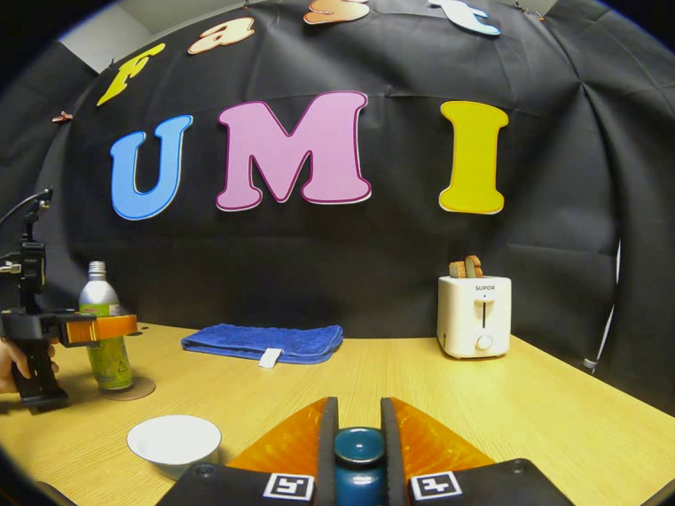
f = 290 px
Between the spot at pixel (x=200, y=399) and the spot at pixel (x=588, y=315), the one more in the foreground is the spot at pixel (x=200, y=399).
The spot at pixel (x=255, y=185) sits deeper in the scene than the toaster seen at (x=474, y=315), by 22.3 cm.
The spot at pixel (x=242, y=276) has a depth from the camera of 73.5 cm.
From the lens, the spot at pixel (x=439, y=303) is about 66.5 cm away.
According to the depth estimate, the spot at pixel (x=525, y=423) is 21.6 cm from the camera.
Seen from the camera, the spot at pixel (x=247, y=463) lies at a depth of 6.9 cm.
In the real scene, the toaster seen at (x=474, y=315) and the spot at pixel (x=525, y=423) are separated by 27.5 cm, point to point.
